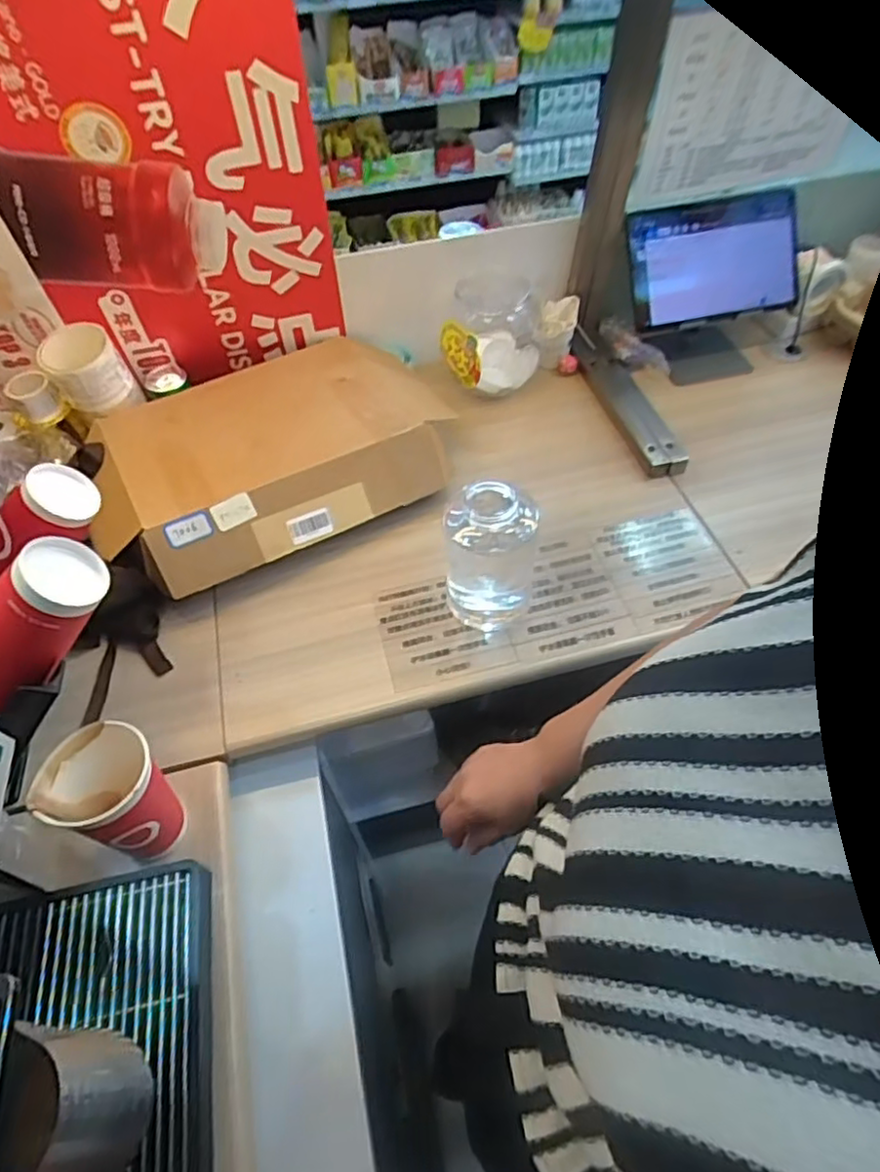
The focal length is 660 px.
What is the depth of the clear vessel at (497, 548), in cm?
71.3
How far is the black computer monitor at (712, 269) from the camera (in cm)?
94.8
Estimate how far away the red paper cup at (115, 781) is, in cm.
56.8
